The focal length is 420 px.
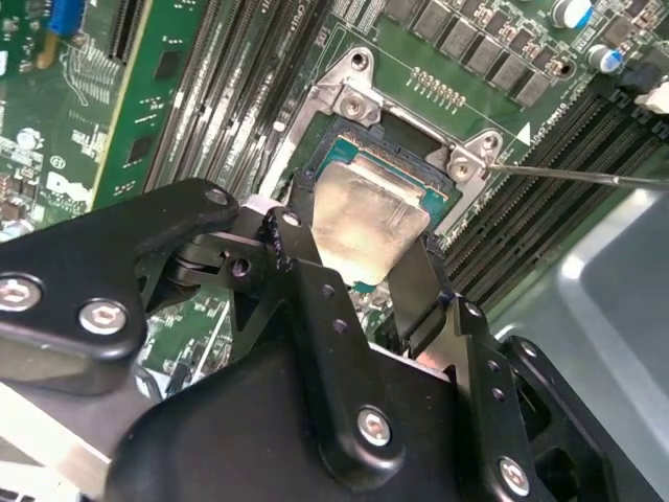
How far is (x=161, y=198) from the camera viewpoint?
0.307 feet

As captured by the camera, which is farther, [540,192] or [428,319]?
[540,192]

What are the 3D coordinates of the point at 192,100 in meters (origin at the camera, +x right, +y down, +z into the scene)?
(-0.048, -0.051, 0.141)

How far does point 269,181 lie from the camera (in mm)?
159

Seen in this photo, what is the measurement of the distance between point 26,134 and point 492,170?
0.172 m

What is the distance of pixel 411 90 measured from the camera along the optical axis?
14.1 centimetres

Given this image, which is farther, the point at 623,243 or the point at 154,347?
the point at 154,347

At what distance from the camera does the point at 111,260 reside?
7.1cm

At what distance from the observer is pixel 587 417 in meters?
0.096

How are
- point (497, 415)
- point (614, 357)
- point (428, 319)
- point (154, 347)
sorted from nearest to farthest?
point (497, 415) < point (428, 319) < point (614, 357) < point (154, 347)

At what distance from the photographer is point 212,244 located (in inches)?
3.89

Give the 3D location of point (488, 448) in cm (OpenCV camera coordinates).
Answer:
(2.7, 3.4, 7.0)

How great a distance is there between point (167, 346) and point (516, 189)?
182 mm

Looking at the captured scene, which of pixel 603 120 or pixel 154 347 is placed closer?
pixel 603 120

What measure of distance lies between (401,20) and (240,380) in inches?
4.59

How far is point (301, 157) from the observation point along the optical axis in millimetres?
153

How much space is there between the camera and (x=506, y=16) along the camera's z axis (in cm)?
12.8

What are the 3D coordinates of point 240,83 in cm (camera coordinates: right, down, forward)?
(-3.1, -5.6, 13.9)

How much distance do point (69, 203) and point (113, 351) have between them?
138 millimetres

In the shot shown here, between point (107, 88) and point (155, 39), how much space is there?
0.148 feet

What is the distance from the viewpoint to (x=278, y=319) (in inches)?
3.54

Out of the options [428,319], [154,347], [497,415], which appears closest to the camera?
[497,415]

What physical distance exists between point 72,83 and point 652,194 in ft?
0.713
